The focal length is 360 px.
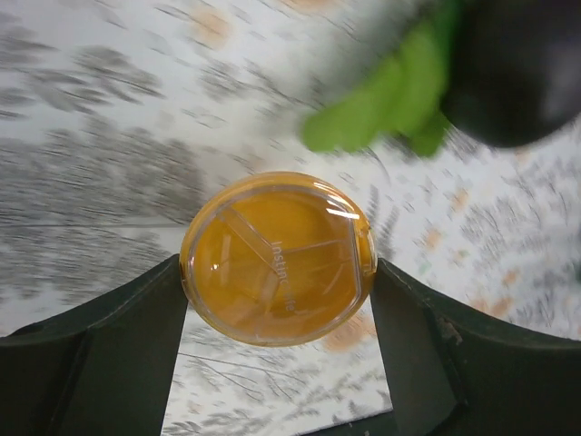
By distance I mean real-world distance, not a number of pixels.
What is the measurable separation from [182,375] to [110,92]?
0.176 m

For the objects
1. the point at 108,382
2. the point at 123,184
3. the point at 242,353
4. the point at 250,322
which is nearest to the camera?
the point at 108,382

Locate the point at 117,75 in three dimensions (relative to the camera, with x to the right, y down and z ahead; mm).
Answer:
(-69, -60, 147)

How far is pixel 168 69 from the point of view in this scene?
0.153 meters

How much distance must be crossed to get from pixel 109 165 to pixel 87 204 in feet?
0.070

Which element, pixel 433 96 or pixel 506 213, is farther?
pixel 506 213

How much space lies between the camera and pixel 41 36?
13.2 cm

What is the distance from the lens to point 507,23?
14.7 cm

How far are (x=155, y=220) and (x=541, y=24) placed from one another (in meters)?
0.190

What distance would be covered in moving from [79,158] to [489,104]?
0.185 metres

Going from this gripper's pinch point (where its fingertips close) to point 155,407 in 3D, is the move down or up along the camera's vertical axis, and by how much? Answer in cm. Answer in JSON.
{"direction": "down", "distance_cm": 3.9}

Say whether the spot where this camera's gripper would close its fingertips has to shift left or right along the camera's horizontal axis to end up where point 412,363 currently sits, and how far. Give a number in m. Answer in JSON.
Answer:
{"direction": "right", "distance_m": 0.036}

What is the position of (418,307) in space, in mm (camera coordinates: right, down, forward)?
(34, 22, 90)

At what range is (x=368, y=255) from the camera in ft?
0.442

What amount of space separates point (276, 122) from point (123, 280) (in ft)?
0.377

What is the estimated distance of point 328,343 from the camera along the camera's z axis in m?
0.275

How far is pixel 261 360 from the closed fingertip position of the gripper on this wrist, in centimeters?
13.3

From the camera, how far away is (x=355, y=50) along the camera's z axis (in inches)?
7.14

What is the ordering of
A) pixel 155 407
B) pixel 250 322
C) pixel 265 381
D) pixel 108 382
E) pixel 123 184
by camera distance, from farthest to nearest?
1. pixel 265 381
2. pixel 123 184
3. pixel 250 322
4. pixel 155 407
5. pixel 108 382

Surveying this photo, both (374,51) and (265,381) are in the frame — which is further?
(265,381)

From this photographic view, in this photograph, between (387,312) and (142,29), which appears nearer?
(387,312)

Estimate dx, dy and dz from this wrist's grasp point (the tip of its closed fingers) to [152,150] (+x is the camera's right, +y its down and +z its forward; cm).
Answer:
(-5.9, -5.1, 1.5)

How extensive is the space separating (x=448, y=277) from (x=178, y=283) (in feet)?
0.805

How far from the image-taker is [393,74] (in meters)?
0.156

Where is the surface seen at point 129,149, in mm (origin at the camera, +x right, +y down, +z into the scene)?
(-70, -33, 161)

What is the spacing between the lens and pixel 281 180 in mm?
126

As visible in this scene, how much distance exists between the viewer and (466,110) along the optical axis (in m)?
0.172
